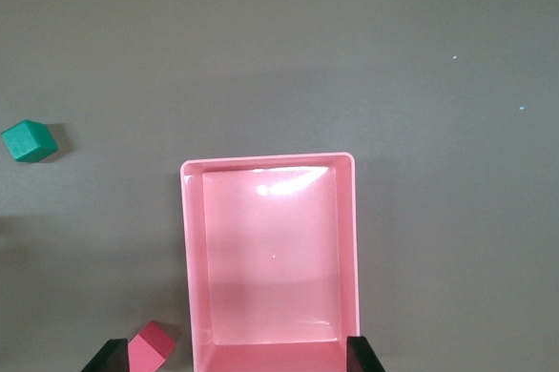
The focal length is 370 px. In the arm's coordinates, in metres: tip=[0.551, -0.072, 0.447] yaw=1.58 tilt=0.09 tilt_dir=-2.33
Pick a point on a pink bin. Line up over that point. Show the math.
Pink bin: at (270, 221)
Going straight down, the gripper lands at: (270, 230)
Error right in the image ≈ -0.001 m
Error up in the image ≈ 0.015 m
Image right, in the arm's axes = (cos(yaw), sin(yaw)) = (cos(1.58), sin(1.58)) = (-0.009, 1.000)
Image up, in the arm's axes = (-sin(yaw), cos(yaw)) = (-1.000, -0.009)
Move = error right · image right + error up · image up = -0.001 · (-0.009, 1.000) + 0.015 · (-1.000, -0.009) = (-0.015, -0.001) m
Target = tip + move = (0.551, -0.072) + (-0.015, -0.001) = (0.536, -0.073) m
Distance to move = √((-0.015)² + (-0.001)²) = 0.015 m
Lined up before the move (within 0.02 m)? 0.015 < 0.02, so yes
